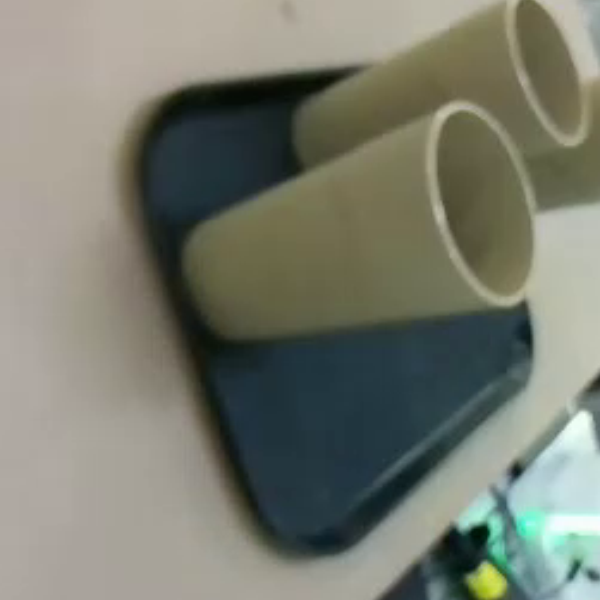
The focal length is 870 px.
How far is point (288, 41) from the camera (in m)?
0.524
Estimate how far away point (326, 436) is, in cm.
48.2
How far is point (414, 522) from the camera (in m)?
0.533
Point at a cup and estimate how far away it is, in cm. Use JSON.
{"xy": [412, 225], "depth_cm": 32.7}
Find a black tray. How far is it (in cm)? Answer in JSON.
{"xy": [333, 421], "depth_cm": 49.0}
